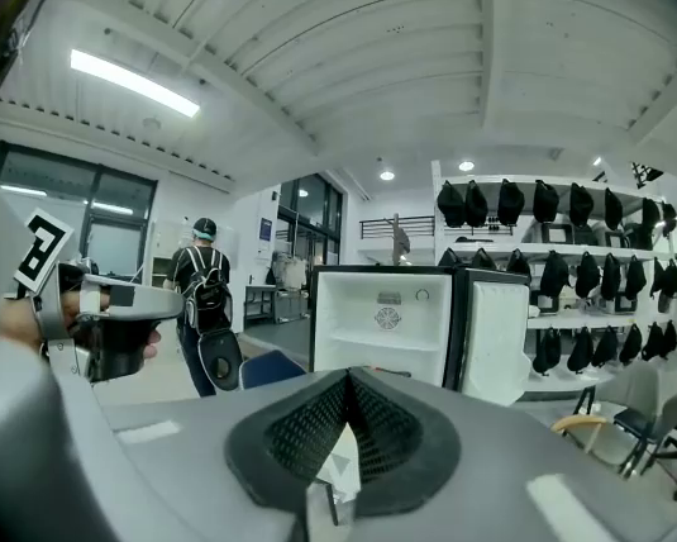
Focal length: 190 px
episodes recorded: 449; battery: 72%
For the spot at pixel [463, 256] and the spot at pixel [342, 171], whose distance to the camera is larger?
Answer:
the spot at pixel [342, 171]
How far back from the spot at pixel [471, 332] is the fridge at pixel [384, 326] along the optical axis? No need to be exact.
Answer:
0.3 m
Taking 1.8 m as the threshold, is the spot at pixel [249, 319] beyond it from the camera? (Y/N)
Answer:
Y
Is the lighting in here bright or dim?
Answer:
Bright, from ceiling lights
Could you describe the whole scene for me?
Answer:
A gripper with dark textured fingers points into a bright white room with a beamed ceiling. A small open fridge-like box with a white interior stands ahead, and shelves hung with rows of black bags fill the right side. On the left, a person in a cap wearing a backpack is turned away, and a hand holds a device with a black-and-white marker on it.
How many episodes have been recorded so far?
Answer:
449 episodes
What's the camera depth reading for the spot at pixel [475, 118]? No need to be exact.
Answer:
1.4 m
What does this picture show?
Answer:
It shows a wide-angle view past a gripper toward an open white-lined compartment, shelves of hanging black bags and a person facing away in a large white room.
